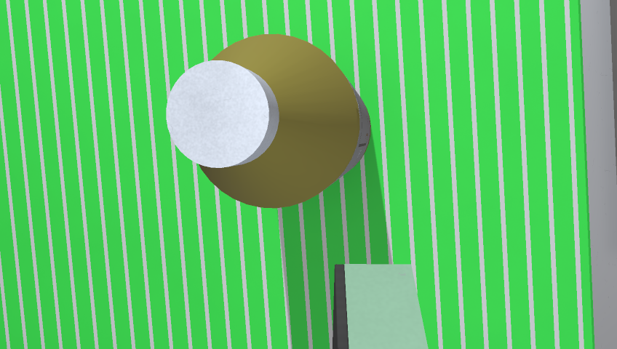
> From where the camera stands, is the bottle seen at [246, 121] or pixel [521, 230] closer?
The bottle seen at [246, 121].
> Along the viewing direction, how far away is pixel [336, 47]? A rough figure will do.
351 millimeters.
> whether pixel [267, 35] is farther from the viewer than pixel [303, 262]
No.
